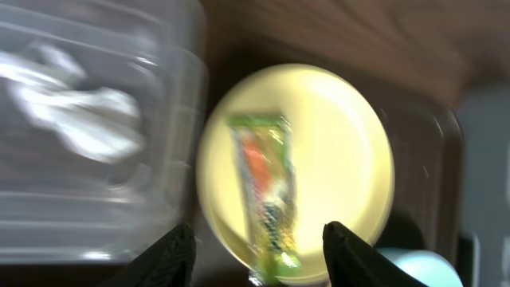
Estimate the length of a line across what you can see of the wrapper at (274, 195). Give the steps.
True size: about 4.4 cm
Edge pixels: (245, 200), (294, 193)
Size in the image = sqrt((294 - 245)^2 + (200 - 193)^2) = 49 px
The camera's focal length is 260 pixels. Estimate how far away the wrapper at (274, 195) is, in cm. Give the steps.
Depth = focal length * true size / size in the image = 260 * 4.4 / 49 = 23.3 cm
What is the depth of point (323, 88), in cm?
24.2
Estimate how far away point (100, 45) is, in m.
0.194
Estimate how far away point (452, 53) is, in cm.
32.4
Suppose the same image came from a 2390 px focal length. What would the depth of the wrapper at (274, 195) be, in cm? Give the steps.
Depth = focal length * true size / size in the image = 2390 * 4.4 / 49 = 214.6 cm
